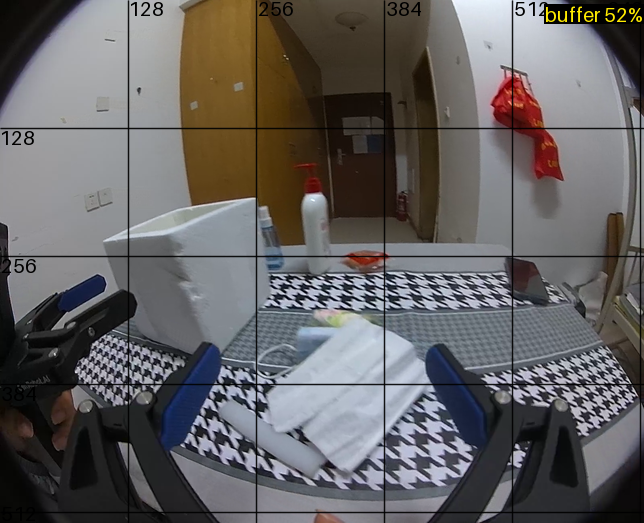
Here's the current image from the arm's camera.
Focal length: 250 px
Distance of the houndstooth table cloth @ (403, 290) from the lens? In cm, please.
approx. 37.9 cm
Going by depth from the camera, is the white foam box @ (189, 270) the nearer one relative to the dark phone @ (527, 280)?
yes
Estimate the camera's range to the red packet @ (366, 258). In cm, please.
approx. 45.1 cm
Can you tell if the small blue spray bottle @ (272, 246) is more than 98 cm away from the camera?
no
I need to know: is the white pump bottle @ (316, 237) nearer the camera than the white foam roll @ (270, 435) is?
no
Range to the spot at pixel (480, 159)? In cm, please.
approx. 101.2 cm
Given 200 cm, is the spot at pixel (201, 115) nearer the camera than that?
yes
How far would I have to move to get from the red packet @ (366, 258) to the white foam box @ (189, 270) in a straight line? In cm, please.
approx. 31.5 cm
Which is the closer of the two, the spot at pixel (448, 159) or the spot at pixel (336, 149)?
the spot at pixel (448, 159)
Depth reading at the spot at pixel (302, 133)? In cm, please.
approx. 221.9 cm
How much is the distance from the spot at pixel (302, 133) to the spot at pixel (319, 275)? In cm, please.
approx. 228.2 cm
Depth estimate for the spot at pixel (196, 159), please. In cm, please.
approx. 140.2 cm
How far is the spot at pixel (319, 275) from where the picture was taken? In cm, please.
approx. 45.5 cm
